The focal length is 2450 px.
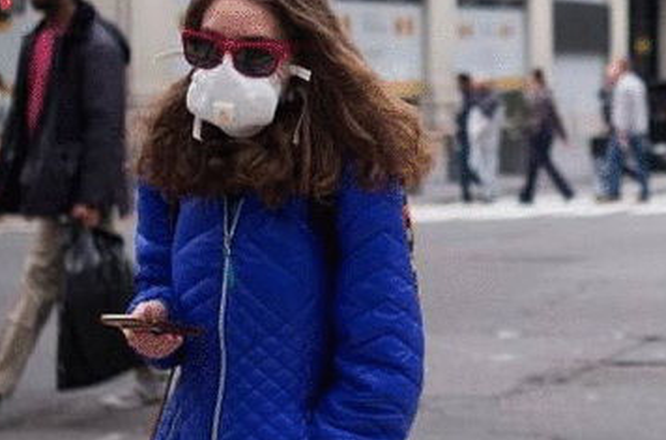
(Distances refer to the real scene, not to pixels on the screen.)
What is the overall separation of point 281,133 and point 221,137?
12cm

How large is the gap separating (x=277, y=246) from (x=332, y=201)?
12 centimetres

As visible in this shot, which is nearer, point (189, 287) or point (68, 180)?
point (189, 287)

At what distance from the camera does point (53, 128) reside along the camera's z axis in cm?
1015

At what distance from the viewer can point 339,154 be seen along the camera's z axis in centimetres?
419

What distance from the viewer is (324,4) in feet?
13.8

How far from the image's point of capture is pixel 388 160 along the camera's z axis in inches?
165

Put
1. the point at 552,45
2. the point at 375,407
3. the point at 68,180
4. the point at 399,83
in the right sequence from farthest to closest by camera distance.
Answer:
1. the point at 552,45
2. the point at 399,83
3. the point at 68,180
4. the point at 375,407

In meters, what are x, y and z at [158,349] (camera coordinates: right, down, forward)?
(-0.30, 0.22, 4.15)

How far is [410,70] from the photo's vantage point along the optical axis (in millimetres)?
47500

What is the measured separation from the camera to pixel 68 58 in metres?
10.2

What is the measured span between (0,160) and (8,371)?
89cm

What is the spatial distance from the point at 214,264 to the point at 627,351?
902 centimetres

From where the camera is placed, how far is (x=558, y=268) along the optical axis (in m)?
18.8

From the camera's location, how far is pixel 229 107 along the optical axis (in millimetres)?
4122

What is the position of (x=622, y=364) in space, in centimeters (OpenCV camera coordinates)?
(146, 73, 1242)

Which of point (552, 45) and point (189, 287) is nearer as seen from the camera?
point (189, 287)

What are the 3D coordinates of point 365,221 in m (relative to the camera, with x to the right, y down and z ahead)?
(0.06, 0.00, 4.15)

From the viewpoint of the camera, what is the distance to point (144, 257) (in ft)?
14.5

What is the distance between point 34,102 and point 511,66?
1701 inches

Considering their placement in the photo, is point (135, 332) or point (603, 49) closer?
point (135, 332)

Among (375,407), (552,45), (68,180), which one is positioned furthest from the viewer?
(552,45)

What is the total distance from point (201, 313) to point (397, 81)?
42.5 m
